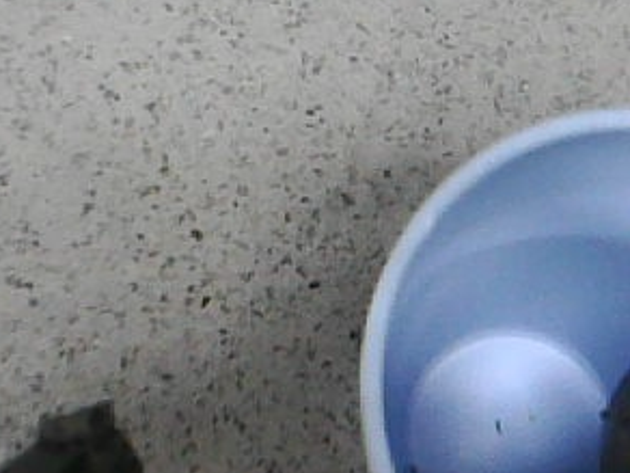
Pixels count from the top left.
Tell me the distance between the camera and the spot at pixel [197, 100].

about 10.3 inches

What's the depth of the spot at pixel [113, 372] in this frame?

about 9.7 inches

depth from camera for the spot at pixel [432, 100]

about 10.3 inches

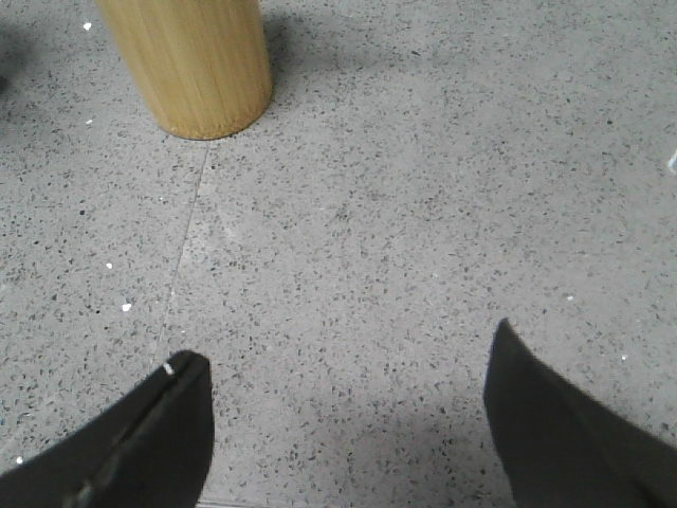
Tell me the distance between the camera and the spot at pixel [616, 339].

about 9.7 inches

What's the depth of the spot at pixel [56, 62] in this frame?

about 14.1 inches

depth from camera for the spot at pixel [317, 48]

about 14.0 inches

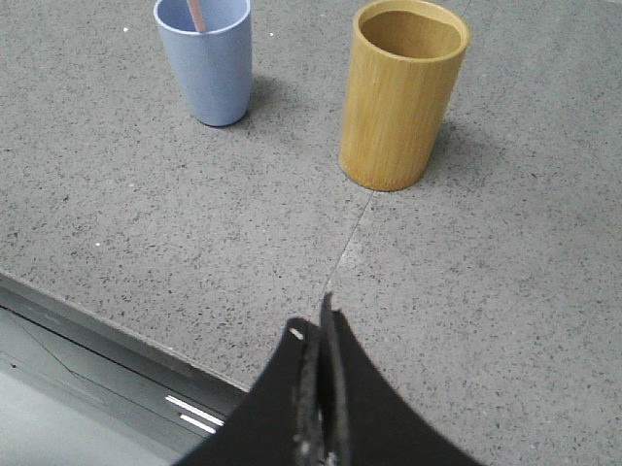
Tell me the distance between the camera and the spot at pixel [153, 115].

about 18.6 inches

What's the depth of the spot at pixel [260, 323] in this frame?

about 13.4 inches

depth from camera for the spot at pixel [613, 50]

about 22.0 inches

